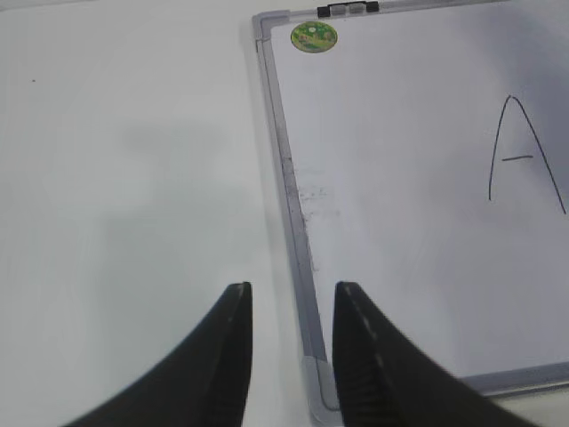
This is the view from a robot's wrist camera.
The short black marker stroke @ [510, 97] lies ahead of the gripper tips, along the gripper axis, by 37.1 cm.
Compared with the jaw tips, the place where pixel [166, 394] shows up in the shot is lower.
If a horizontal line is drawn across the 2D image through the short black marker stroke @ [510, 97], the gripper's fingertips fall below it.
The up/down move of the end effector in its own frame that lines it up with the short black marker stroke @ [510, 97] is 0.9 cm up.
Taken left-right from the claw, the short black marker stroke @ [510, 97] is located 23.1 cm to the right.
